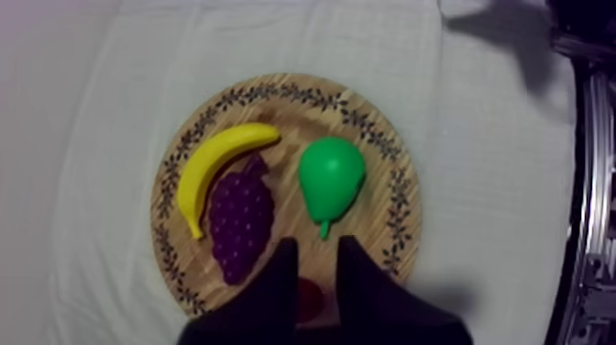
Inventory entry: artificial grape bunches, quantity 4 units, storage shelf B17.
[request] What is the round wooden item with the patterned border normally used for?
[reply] Serving or holding food
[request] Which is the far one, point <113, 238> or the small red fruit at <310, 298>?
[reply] Point <113, 238>
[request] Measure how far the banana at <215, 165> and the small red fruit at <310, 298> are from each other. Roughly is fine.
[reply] 181 millimeters
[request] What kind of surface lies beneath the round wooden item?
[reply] A white cloth
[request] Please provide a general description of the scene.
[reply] A round wooden plate with a dark leafy border holds a yellow banana, a bunch of purple grapes, a green pear-shaped fruit and a partly hidden red object. Dark gripper fingers extend over the plate from the bottom of the view. A metallic structure is visible along the right side.
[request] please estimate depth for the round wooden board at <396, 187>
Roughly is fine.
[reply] 357 millimeters
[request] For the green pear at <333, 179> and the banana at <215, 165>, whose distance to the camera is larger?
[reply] The banana
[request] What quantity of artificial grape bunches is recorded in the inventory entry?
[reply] The recorded quantity is 4 units.
